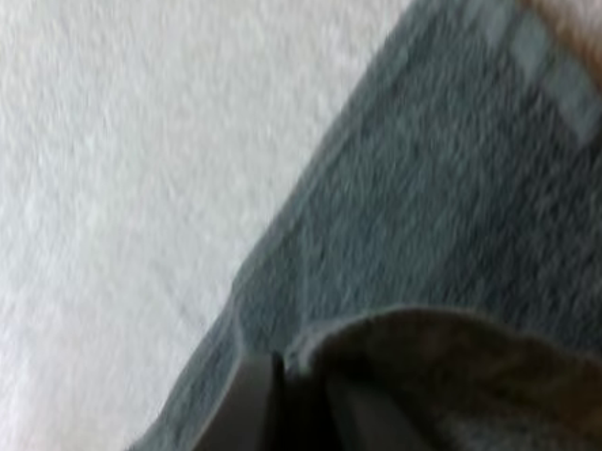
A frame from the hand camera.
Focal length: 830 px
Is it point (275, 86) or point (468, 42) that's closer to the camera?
point (468, 42)
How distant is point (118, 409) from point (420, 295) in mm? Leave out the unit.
188
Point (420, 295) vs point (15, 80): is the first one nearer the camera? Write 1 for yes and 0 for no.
1
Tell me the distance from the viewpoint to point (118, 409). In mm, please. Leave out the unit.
362
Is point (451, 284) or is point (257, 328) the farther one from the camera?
point (257, 328)
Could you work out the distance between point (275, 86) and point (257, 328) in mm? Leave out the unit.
82
